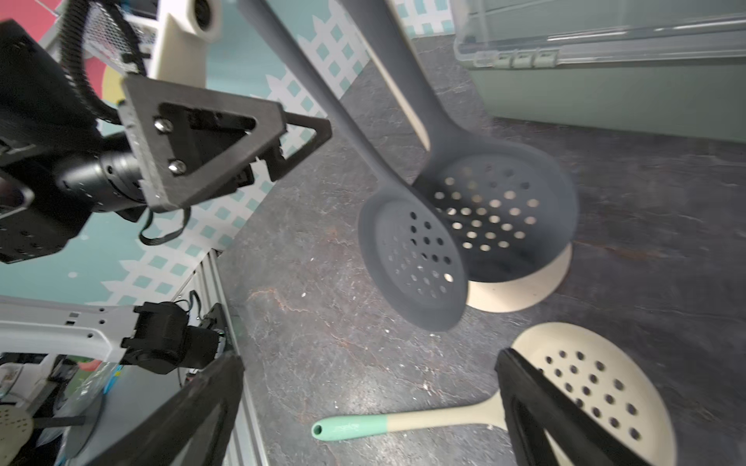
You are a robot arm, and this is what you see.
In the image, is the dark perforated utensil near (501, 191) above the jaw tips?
Yes

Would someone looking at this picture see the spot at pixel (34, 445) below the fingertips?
Yes

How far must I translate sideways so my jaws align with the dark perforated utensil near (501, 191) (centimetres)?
Right by 8.6 centimetres

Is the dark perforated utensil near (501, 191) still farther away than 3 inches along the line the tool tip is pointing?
Yes

